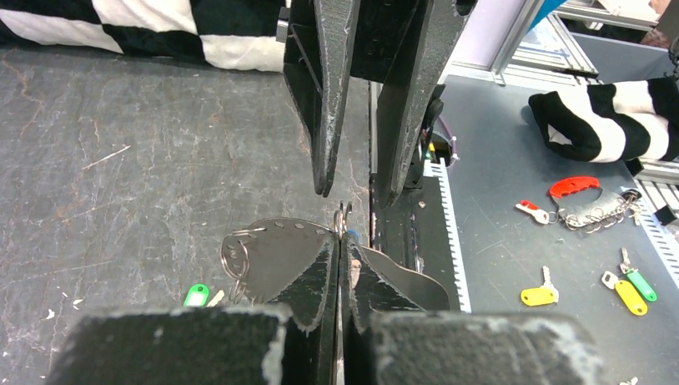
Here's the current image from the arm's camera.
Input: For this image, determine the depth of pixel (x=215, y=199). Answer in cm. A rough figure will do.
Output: Around 51 cm.
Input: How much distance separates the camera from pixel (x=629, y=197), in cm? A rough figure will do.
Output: Around 62 cm.
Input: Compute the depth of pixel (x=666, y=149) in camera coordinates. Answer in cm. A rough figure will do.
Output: Around 66 cm.
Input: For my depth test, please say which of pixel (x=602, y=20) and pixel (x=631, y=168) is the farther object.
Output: Pixel (x=602, y=20).
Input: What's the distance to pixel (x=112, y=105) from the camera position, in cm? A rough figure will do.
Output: Around 59 cm.
